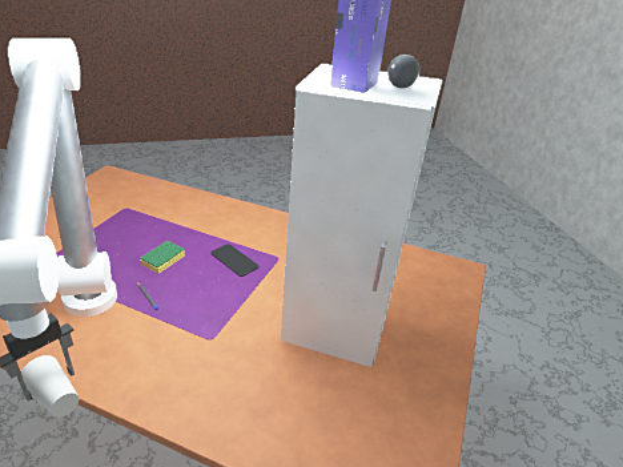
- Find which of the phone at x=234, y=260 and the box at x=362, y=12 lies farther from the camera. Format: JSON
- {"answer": "phone"}
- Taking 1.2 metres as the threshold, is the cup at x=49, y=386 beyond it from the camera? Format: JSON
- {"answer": false}
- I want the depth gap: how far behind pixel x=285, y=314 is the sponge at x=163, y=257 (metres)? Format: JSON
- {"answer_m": 0.248}
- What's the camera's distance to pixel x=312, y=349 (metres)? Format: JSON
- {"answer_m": 1.169}
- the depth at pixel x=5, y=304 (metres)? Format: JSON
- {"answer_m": 0.704}
